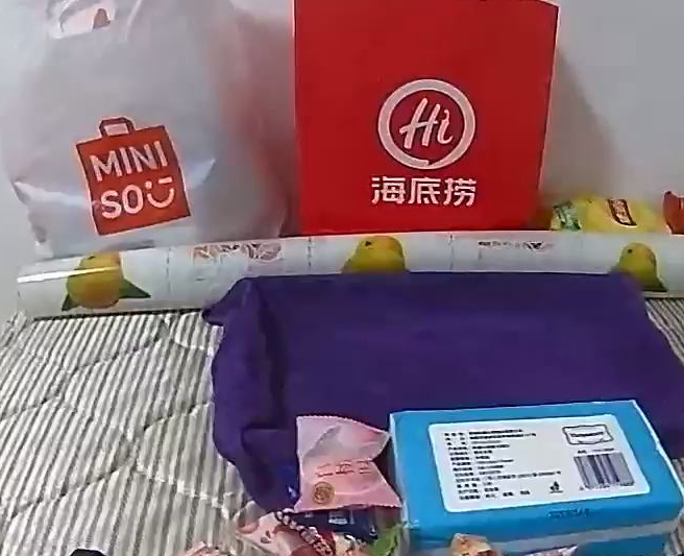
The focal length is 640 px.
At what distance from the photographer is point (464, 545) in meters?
0.24

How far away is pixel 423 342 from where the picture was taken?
52.0cm

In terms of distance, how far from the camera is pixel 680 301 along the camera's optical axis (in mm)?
597

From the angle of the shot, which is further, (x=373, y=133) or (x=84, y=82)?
(x=373, y=133)

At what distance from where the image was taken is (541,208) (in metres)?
0.67

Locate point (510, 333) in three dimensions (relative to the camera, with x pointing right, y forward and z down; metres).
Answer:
(0.142, 0.528, 0.045)

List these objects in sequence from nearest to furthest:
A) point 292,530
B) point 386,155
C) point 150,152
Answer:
point 292,530
point 150,152
point 386,155

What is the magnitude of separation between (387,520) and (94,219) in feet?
1.26

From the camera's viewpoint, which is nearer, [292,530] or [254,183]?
[292,530]

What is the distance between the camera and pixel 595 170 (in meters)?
0.71

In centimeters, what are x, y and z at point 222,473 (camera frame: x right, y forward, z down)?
(-7.9, 40.0, 12.5)

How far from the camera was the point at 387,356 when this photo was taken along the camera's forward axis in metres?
0.50

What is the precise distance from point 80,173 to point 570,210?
486 mm

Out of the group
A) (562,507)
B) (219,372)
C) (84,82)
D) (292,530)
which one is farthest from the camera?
(84,82)

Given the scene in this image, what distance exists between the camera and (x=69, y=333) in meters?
0.55

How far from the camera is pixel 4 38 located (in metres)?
0.47

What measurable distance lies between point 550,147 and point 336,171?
27.2 cm

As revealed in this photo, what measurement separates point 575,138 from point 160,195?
0.46 m

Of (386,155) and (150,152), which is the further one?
(386,155)

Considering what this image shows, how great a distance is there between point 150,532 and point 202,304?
24.4 cm

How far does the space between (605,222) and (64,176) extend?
0.54 meters

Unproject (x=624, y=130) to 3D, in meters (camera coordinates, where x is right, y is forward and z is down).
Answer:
(0.324, 0.688, -0.182)

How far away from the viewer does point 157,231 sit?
0.56 m
